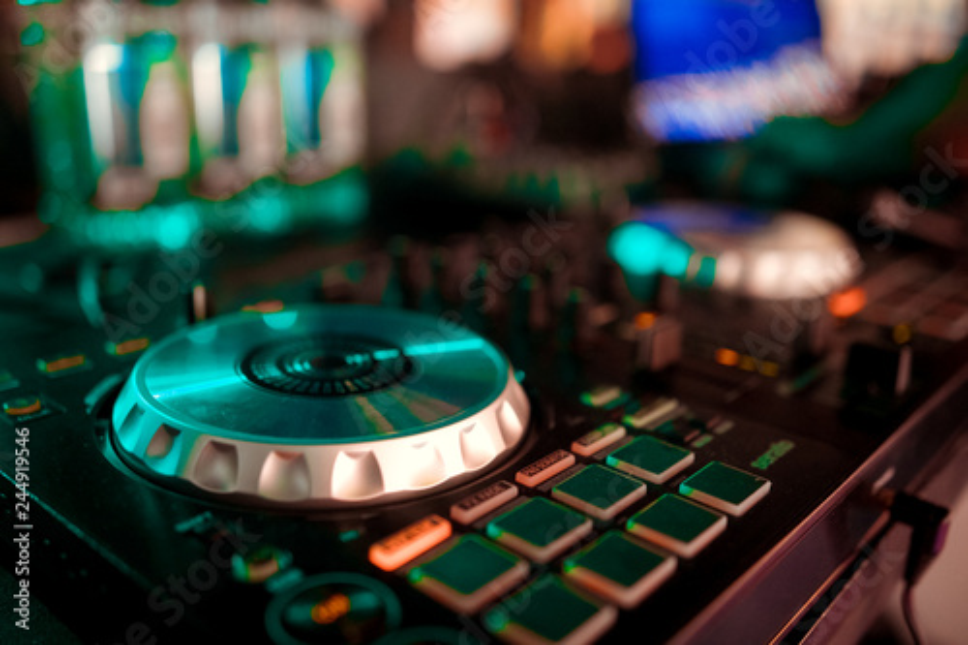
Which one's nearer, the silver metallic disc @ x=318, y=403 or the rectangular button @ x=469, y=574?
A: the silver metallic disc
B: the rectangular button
B

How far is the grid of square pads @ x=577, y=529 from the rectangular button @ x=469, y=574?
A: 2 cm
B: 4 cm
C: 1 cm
B

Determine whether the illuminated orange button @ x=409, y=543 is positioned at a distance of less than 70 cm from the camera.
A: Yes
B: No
A

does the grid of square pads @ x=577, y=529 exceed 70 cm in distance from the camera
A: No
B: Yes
A

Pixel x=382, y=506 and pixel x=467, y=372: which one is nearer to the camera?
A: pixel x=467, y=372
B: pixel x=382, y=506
B

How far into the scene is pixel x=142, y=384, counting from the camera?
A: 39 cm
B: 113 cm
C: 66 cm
A

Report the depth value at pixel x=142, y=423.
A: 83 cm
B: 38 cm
B

